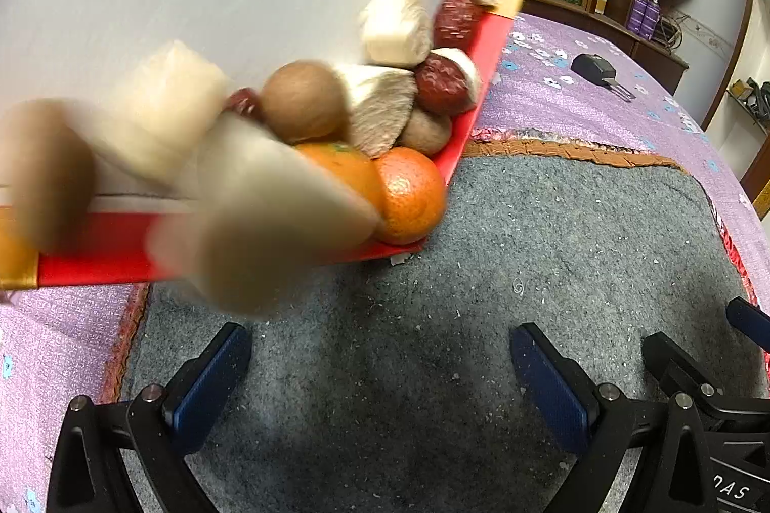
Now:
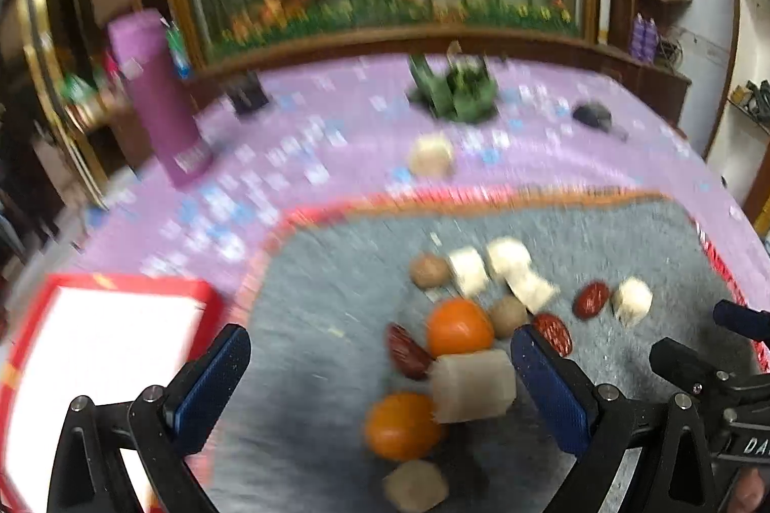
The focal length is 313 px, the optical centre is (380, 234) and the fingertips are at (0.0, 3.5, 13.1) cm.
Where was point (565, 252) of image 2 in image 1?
[575, 215]
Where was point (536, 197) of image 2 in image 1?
[538, 143]
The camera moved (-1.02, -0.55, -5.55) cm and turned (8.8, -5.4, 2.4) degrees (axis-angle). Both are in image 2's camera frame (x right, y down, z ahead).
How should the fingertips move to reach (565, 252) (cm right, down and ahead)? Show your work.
Same point in image 1: (575, 215)
Lens distortion: noticeable, but triangulation still works here
Without the rotation = (575, 215) rotated by (-8.8, 5.4, -2.4) degrees = (619, 254)
Parallax in x = 619 - 565 = 54 px
Pixels from centre = 619 - 380 = 239 px
Depth = (focal length * move right - pixels from centre * move ahead) / parallax = (313 * (-1.02) - 239 * (-5.55)) / 54 = (-319.26 - (-1326.45)) / 54 = 1007.19 / 54 = 18.7 cm
Right of the camera ≈ 12.7 cm
Down from the camera ≈ 1.2 cm
From the fingertips = (right, down, depth) - fingertips = (12.7, 1.2, 18.7) - (0.0, 3.5, 13.1) = (12.7, -2.3, 5.6) cm
If I closed now, would that point be between the fingertips? no
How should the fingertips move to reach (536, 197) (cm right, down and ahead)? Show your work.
Same point in image 1: (538, 143)
Lens distortion: noticeable, but triangulation still works here
Without the rotation = (538, 143) rotated by (-8.8, 5.4, -2.4) degrees = (568, 183)
Parallax in x = 568 - 536 = 32 px
Pixels from centre = 568 - 380 = 188 px
Depth = (focal length * move right - pixels from centre * move ahead) / parallax = (313 * (-1.02) - 188 * (-5.55)) / 32 = (-319.26 - (-1043.4)) / 32 = 724.14 / 32 = 22.6 cm
Right of the camera ≈ 12.4 cm
Down from the camera ≈ -3.0 cm
From the fingertips = (right, down, depth) - fingertips = (12.4, -3.0, 22.6) - (0.0, 3.5, 13.1) = (12.4, -6.5, 9.5) cm
If I closed now, would that point be between the fingertips? no
